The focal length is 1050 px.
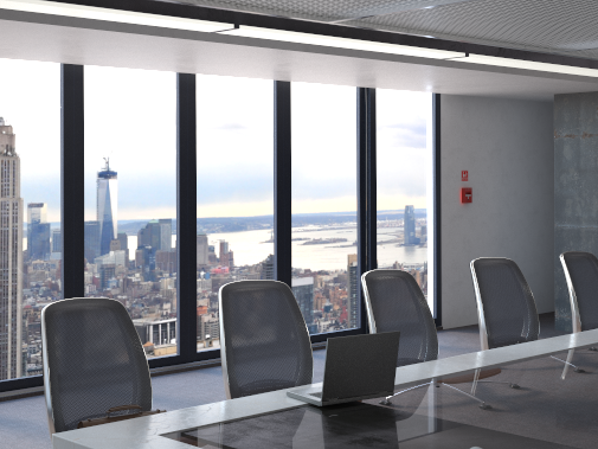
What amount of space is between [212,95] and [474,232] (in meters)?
3.96

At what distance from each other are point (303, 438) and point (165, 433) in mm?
500

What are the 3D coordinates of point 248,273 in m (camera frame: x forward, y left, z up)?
(9.64, 0.47, -0.44)

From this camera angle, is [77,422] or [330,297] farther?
[330,297]

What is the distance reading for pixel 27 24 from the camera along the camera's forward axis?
589 centimetres

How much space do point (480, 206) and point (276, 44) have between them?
17.6 ft

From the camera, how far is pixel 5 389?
7.95 meters

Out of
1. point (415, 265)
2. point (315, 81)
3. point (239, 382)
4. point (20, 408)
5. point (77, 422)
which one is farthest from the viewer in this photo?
point (415, 265)

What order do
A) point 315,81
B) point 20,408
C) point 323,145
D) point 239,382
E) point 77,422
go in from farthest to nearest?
point 323,145, point 315,81, point 20,408, point 239,382, point 77,422

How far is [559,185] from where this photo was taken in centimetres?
1136

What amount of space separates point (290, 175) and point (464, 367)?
508cm

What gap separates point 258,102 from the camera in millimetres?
9661

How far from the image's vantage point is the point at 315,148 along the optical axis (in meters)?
10.2

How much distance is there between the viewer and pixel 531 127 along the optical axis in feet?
41.3

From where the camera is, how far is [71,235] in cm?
830

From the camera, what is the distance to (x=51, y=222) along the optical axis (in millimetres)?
8187

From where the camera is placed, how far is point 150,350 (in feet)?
29.2

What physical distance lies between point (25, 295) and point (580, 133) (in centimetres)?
614

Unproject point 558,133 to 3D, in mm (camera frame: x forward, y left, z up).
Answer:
(11341, -2785, 984)

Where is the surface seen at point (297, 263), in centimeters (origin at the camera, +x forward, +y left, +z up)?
(1008, 1, -37)

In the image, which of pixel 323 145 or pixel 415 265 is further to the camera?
pixel 415 265

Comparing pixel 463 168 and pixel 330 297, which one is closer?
pixel 330 297

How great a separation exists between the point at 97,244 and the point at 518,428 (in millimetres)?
5228
